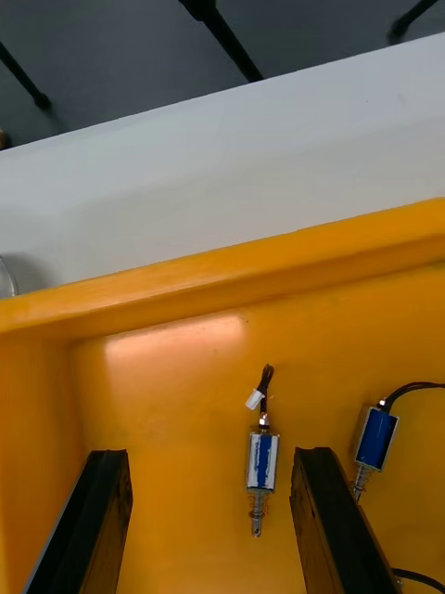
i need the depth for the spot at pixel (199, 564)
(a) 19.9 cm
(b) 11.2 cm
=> a
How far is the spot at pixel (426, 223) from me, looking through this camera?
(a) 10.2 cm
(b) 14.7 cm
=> b
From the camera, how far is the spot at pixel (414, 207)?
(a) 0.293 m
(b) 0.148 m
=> b
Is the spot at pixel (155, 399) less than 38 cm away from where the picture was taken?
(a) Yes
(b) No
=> a
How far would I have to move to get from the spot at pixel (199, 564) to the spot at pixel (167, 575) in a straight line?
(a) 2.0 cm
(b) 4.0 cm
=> a
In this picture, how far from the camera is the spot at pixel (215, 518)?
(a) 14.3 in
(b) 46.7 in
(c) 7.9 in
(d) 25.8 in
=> c
